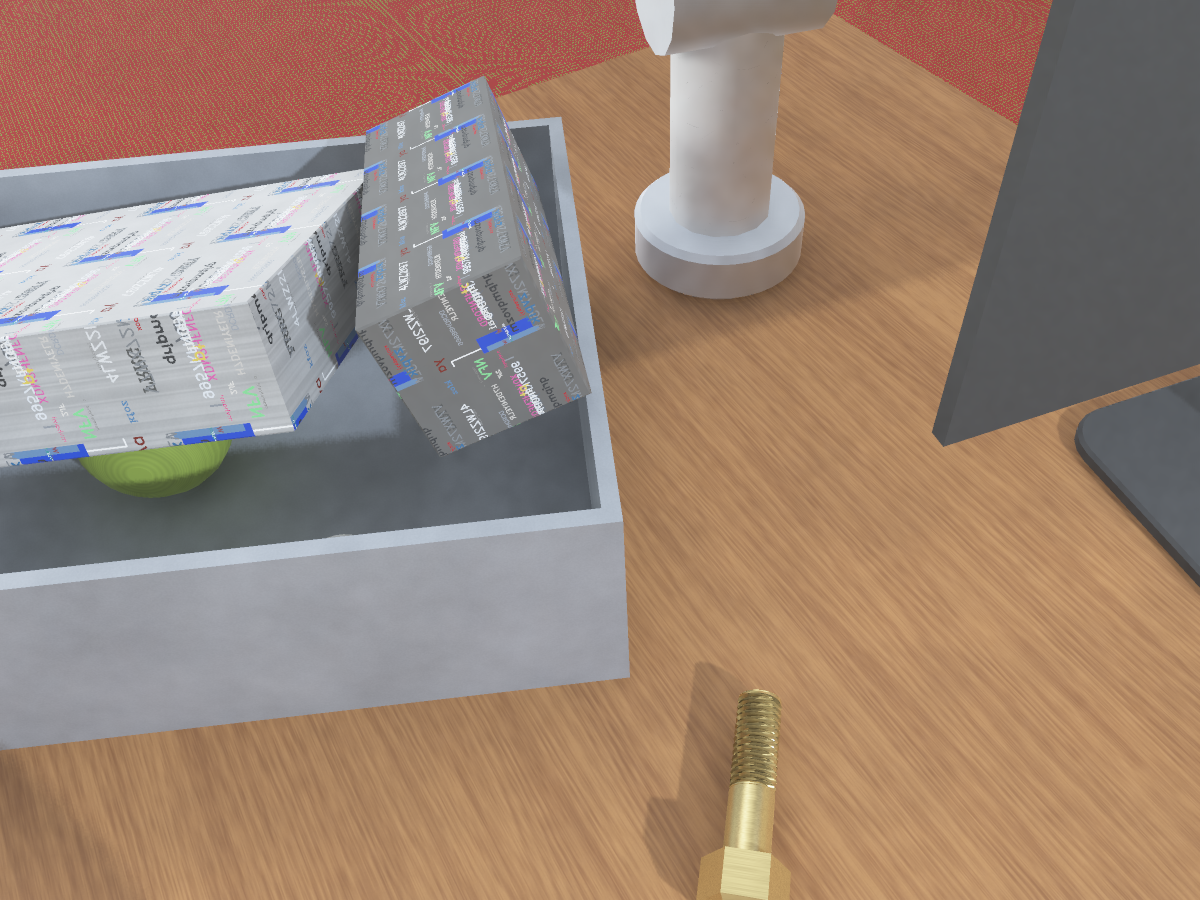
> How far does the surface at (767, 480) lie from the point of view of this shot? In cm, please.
About 57.9 cm
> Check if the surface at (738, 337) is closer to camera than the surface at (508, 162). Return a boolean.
False
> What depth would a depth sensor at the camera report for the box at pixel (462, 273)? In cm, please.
About 40.0 cm
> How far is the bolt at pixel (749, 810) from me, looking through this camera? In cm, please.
About 43.0 cm
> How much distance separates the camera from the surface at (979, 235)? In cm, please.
About 71.5 cm
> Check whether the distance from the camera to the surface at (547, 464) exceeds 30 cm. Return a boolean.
True
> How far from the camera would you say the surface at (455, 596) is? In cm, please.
About 43.8 cm
